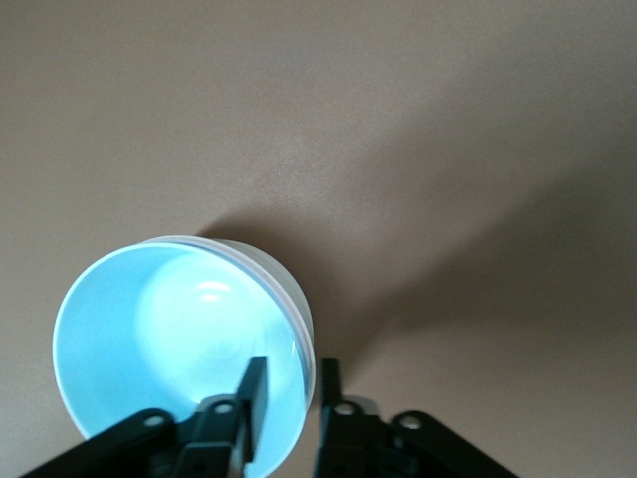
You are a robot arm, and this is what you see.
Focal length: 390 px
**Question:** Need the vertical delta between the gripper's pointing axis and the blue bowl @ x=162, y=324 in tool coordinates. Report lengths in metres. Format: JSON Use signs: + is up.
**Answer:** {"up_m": 0.007}

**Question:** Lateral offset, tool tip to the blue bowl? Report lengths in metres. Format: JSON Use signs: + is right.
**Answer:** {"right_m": -0.077}

